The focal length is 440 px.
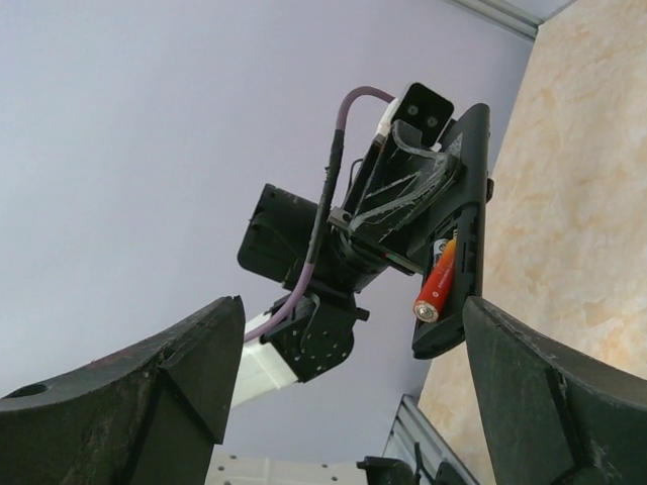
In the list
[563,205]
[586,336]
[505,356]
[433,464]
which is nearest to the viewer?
[505,356]

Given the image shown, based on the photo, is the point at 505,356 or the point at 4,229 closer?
the point at 505,356

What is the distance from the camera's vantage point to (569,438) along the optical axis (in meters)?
0.072

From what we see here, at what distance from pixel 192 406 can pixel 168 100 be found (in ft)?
2.327

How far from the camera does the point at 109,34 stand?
0.713 metres

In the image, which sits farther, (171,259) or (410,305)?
(410,305)

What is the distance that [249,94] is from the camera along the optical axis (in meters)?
0.742

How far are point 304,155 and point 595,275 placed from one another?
48.9 cm

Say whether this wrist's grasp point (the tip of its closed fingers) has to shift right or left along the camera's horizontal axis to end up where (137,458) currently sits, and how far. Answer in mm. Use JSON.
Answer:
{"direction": "left", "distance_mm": 44}

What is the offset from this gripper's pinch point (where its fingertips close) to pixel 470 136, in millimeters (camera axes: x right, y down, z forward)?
(68, -77, 75)

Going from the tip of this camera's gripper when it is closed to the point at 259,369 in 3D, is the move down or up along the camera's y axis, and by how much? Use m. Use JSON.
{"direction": "down", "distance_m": 0.088}

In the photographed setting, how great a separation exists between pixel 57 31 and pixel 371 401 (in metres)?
0.798

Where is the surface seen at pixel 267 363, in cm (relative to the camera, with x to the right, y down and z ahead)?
(-4.7, 10.3, 37.9)

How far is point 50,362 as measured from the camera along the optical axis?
0.728 meters

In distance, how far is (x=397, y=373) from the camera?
0.805 m

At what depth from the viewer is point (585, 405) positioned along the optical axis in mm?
67

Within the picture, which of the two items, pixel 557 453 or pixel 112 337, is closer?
pixel 557 453

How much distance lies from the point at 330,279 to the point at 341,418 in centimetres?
52.1

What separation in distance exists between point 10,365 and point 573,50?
985 millimetres

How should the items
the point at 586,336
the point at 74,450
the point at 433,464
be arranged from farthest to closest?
the point at 433,464 > the point at 586,336 > the point at 74,450

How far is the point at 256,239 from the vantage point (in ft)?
1.156

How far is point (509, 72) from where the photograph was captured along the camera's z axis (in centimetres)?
79.4

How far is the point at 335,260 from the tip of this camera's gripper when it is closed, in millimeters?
208

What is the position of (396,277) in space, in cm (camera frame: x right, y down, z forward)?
(13.5, 6.4, 79.1)

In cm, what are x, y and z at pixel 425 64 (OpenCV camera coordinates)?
(18.4, -32.2, 77.5)

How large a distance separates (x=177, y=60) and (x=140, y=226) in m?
0.276

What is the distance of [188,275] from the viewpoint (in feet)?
2.448
